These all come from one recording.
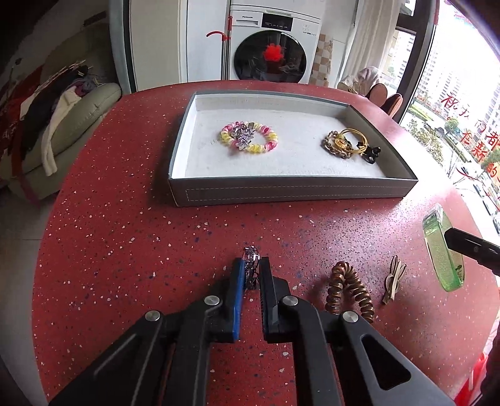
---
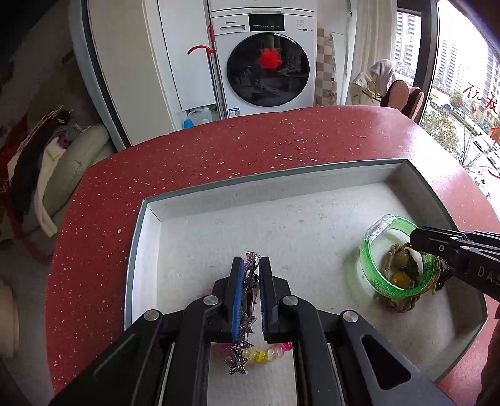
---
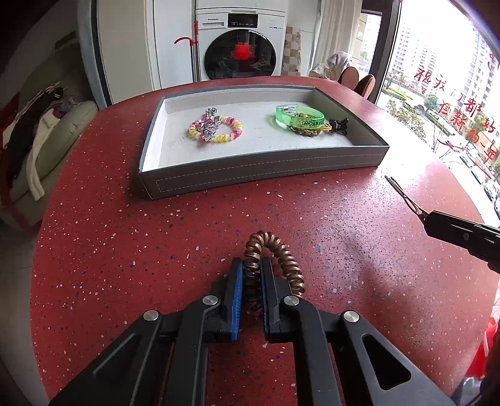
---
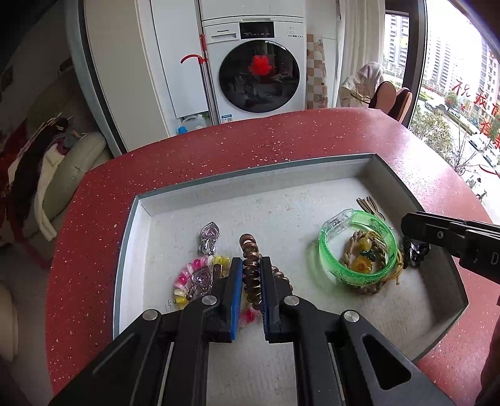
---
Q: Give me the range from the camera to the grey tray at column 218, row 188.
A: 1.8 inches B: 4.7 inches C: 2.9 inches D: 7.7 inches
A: D
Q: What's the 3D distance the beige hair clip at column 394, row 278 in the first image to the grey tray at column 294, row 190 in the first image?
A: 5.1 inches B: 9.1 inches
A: A
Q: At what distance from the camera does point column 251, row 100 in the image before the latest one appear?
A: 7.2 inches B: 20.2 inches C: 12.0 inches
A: C
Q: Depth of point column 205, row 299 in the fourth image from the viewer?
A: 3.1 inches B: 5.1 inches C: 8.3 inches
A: A
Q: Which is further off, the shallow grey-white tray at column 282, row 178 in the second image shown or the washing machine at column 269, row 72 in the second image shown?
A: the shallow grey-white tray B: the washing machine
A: B
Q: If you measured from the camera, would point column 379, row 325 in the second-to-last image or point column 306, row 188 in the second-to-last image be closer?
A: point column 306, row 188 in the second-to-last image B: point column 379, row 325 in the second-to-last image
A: B
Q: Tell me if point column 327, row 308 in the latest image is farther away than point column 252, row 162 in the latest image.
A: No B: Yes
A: A
